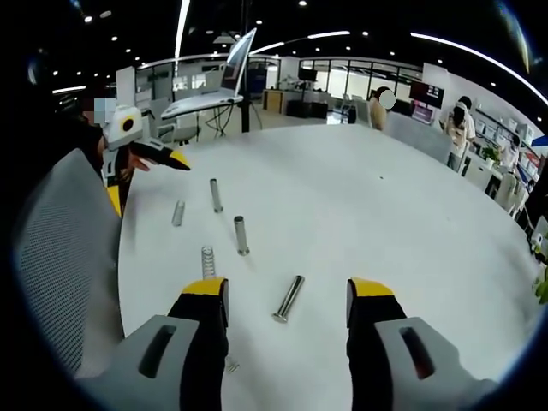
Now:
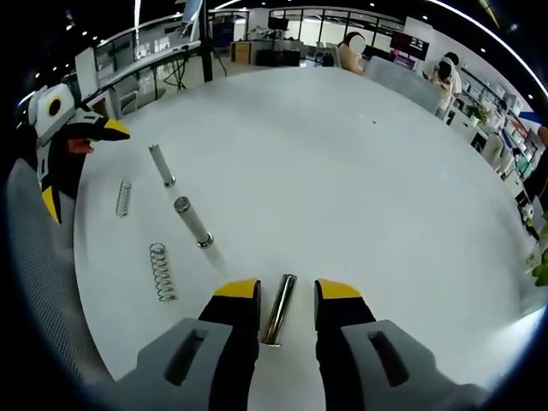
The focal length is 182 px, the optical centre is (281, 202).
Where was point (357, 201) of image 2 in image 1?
[357, 237]
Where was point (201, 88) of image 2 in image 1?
[241, 137]
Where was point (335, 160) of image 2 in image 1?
[344, 208]
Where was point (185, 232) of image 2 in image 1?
[229, 244]
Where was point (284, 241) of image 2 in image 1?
[300, 257]
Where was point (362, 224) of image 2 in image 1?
[358, 253]
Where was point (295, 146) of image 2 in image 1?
[315, 196]
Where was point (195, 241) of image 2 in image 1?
[236, 250]
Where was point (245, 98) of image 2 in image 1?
[278, 152]
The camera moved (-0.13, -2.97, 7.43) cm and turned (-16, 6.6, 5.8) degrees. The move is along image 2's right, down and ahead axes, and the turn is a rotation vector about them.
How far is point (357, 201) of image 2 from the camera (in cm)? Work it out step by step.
In image 1: (357, 237)
Lens distortion: too large to triangulate
Depth by eye ≈ 19.2 cm
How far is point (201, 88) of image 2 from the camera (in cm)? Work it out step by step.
In image 1: (241, 137)
Lens distortion: too large to triangulate
Depth by eye ≈ 42.3 cm
